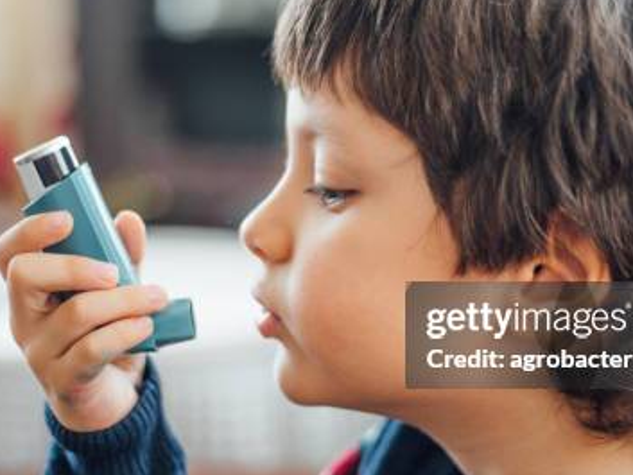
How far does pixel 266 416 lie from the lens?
3.83 feet

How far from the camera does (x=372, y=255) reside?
0.51m

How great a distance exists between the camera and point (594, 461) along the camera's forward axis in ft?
1.77

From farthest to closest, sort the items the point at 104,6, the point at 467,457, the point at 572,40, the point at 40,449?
the point at 104,6
the point at 40,449
the point at 467,457
the point at 572,40

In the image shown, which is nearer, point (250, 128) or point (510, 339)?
point (510, 339)

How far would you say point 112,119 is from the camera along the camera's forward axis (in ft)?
7.04

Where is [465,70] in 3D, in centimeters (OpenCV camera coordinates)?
(6, -7, 49)

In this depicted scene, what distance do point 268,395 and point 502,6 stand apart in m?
0.73

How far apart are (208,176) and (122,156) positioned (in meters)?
0.16

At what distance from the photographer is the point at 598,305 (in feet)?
1.68

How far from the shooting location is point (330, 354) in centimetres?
53

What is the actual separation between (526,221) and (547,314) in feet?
0.16

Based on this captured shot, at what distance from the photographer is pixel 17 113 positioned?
2.34m

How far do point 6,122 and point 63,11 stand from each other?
26 cm

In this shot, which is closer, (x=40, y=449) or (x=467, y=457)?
(x=467, y=457)

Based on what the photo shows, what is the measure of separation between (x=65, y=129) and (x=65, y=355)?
180 cm

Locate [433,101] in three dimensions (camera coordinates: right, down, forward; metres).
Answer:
(0.05, -0.05, 0.49)

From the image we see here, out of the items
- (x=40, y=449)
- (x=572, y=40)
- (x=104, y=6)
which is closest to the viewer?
(x=572, y=40)

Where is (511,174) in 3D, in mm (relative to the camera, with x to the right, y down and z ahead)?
(78, -25, 488)

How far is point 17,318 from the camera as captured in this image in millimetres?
545

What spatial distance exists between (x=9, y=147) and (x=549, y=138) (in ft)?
6.17

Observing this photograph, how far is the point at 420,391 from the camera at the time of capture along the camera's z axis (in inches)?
20.9
